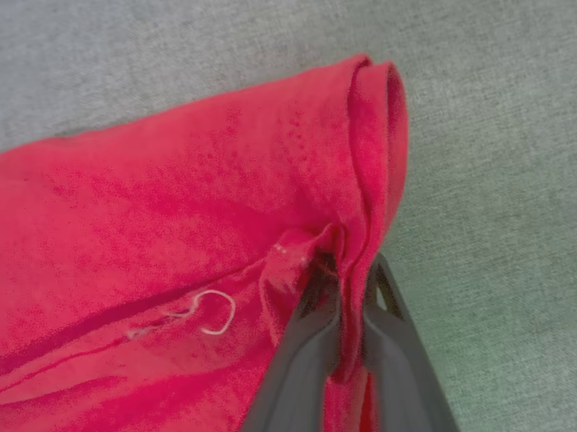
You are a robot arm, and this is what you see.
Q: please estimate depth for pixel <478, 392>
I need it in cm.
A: Pixel <478, 392> sits about 13.2 cm away.
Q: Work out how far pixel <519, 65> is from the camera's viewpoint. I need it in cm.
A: Looks like 12.6 cm.
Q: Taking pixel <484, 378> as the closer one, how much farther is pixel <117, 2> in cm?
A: 3.2 cm, approximately.
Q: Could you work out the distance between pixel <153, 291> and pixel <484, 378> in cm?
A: ~12.4 cm
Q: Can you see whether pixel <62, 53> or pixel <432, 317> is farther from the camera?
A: Pixel <62, 53> is the farther one.
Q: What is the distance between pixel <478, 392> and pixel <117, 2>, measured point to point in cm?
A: Just about 21.0 cm.
